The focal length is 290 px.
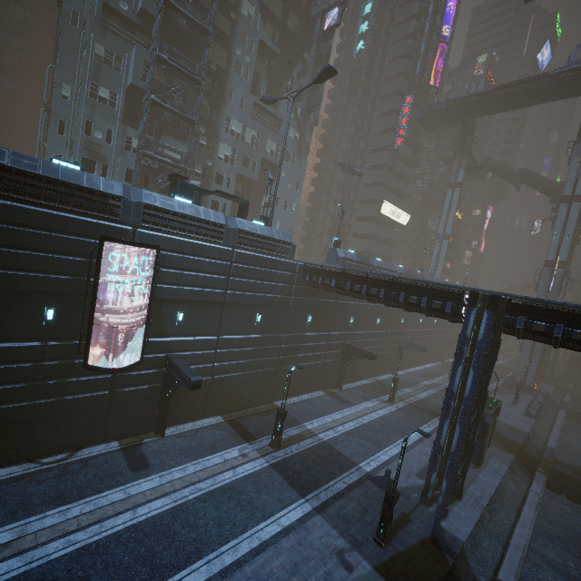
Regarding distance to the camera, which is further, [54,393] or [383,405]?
[383,405]

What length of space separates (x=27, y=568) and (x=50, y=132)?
29.7m

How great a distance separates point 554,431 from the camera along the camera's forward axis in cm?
3053

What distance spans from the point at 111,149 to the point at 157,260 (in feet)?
55.2

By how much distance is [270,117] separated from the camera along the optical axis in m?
36.6

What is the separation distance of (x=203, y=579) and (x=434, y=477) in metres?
12.0

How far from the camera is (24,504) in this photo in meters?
11.8

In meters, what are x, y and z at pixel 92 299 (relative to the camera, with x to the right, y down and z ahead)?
(-9.55, 0.42, 13.99)

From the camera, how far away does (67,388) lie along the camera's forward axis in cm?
1432

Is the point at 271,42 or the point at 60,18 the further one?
the point at 271,42

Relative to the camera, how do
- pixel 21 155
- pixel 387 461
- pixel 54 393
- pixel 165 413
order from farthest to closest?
1. pixel 387 461
2. pixel 165 413
3. pixel 54 393
4. pixel 21 155

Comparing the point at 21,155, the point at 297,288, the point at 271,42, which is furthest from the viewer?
the point at 271,42

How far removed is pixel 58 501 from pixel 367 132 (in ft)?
195

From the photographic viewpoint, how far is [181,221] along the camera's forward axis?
1698cm

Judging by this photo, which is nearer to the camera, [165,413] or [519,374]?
[165,413]

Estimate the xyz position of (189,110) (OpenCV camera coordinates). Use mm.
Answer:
(-9348, -16642, 26828)

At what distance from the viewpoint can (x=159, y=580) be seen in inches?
396

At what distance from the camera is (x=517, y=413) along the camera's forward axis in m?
32.8

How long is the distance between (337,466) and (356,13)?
7613 cm

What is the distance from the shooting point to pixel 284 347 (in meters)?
24.1

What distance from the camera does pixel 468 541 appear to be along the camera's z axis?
1438 cm

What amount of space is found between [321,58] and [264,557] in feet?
154

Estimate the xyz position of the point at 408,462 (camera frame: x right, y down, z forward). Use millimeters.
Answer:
(8003, 11622, 19625)
